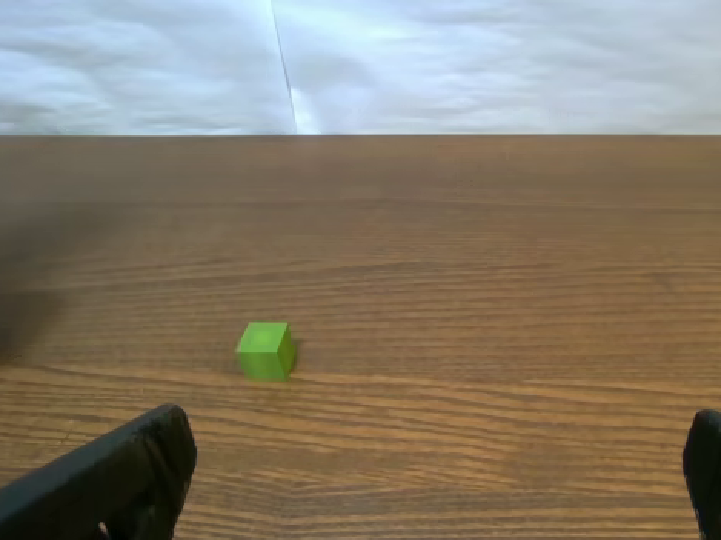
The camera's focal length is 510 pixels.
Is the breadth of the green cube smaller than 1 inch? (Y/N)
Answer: N
